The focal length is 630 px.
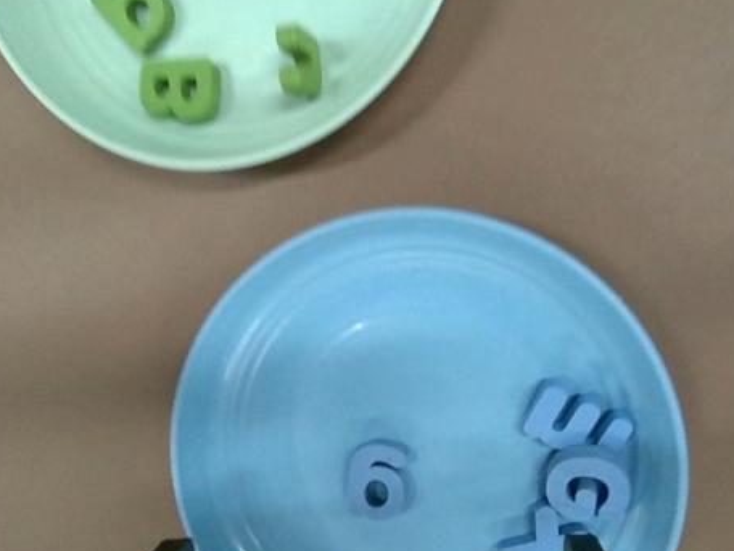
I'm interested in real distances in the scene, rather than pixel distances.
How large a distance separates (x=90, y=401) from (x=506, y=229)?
0.677ft

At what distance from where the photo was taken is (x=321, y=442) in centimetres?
26.5

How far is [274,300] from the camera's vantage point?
25.1 centimetres

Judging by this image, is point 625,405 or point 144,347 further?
point 144,347

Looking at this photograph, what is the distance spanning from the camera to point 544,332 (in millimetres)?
237

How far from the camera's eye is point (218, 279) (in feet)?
0.905

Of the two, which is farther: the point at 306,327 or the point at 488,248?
the point at 306,327

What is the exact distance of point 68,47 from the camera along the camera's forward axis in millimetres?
268

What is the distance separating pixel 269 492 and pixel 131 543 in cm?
8.0

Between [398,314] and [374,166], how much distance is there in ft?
0.199

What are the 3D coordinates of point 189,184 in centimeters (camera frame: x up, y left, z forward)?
(3.8, 7.5, 27.6)

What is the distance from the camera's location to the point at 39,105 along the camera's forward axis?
292 mm

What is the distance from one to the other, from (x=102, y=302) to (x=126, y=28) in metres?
0.116

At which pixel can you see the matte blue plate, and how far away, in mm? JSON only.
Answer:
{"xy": [276, 413], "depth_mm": 266}

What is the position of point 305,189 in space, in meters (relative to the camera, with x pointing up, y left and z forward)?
(0.035, 0.025, 0.264)

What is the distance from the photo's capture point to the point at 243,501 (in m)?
0.267

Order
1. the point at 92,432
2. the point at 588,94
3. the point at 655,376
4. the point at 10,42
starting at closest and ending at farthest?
1. the point at 655,376
2. the point at 588,94
3. the point at 10,42
4. the point at 92,432

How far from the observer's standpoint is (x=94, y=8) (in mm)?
272
